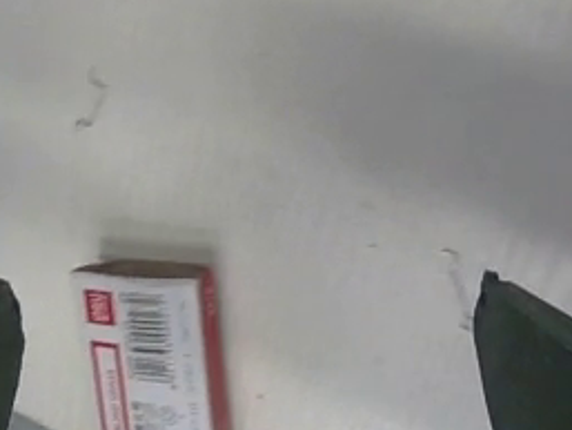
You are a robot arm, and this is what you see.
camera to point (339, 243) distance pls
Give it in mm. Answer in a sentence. The depth is 219 millimeters.
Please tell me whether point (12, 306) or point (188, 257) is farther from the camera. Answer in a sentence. That would be point (188, 257).
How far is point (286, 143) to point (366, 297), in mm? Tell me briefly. Roughly 44 millimeters in a straight line.
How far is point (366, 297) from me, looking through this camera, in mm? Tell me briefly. Looks like 220 millimeters.
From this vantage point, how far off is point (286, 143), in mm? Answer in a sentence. The camera is 217 millimeters from point (286, 143).
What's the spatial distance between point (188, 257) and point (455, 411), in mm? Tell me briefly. About 81 millimeters apart.
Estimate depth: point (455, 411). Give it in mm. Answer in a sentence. It's 219 millimeters away.
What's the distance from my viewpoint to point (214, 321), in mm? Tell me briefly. Depth: 235 millimeters.
